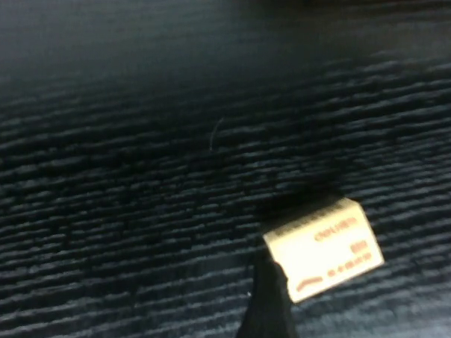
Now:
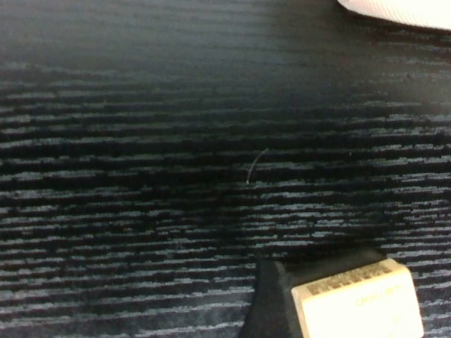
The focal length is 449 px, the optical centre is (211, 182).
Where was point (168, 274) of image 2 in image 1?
[155, 237]
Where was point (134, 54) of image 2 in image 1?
[99, 54]
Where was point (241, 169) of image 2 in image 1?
[204, 138]
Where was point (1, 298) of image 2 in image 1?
[18, 273]
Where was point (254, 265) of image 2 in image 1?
[228, 219]
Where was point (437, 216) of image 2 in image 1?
[383, 155]
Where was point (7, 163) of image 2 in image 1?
[7, 160]
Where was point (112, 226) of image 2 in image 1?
[102, 201]
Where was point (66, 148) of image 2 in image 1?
[53, 141]
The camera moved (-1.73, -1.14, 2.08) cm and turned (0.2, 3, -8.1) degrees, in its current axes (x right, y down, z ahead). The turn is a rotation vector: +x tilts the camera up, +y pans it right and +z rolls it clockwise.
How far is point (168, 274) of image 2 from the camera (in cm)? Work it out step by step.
Match in image 1: (155, 237)
Lens distortion: small
With the camera's turn undone = (155, 237) rotated by (-0.2, -3, 8.1) degrees = (124, 229)
Parallax in y = 229 - 274 = -45 px
Pixels from centre = 229 - 182 = 47 px
Depth = (focal length * move down - pixels from centre * move ahead) / parallax = (449 * (-1.14) - 47 * 2.08) / (-45) = (-511.86 - 97.76) / (-45) = -609.62 / (-45) = 13.5 cm
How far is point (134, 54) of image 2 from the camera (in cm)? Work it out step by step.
Match in image 1: (99, 54)
Lens distortion: small
With the camera's turn undone = (99, 54) rotated by (-0.2, -3, 8.1) degrees = (93, 38)
Parallax in x = 93 - 134 = -41 px
Pixels from centre = 93 - 211 = -118 px
Depth = (focal length * move right - pixels from centre * move ahead) / parallax = (449 * (-1.73) - (-118) * 2.08) / (-41) = (-776.77 - (-245.44)) / (-41) = -531.33 / (-41) = 13.0 cm
